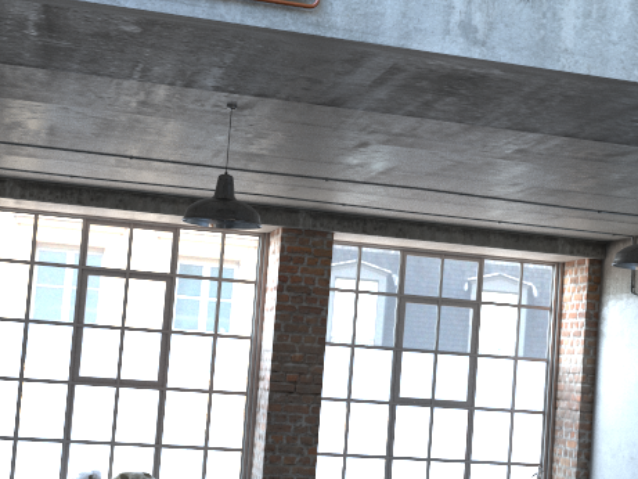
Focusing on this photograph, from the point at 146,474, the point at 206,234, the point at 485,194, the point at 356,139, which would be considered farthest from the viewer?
the point at 206,234

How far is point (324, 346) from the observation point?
41.5 feet

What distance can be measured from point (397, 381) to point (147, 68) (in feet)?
29.8

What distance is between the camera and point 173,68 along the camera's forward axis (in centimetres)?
489

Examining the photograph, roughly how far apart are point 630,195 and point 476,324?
4069mm

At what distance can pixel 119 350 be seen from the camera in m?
13.0

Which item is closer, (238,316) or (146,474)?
(146,474)

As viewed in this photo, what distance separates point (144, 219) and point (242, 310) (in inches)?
56.6

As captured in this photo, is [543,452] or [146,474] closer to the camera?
[146,474]

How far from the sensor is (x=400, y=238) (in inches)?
507

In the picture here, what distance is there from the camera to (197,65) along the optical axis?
4810 millimetres

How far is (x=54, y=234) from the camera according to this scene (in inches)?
510

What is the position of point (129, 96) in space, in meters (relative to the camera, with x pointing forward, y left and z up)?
(7.78, 1.18, 0.89)

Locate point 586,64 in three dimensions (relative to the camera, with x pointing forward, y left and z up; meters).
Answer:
(4.43, -0.97, 0.64)

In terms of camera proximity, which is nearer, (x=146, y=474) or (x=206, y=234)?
(x=146, y=474)

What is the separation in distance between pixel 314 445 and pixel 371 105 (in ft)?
25.5

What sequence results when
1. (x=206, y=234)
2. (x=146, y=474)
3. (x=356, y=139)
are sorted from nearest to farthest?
(x=356, y=139), (x=146, y=474), (x=206, y=234)

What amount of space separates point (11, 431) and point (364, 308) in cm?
393

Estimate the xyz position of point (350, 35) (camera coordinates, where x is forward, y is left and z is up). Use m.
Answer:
(4.25, -0.11, 0.70)

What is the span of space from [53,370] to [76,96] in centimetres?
554

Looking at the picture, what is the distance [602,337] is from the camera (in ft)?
43.3

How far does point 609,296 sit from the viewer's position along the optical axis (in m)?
13.1

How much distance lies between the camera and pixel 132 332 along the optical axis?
13.0 metres
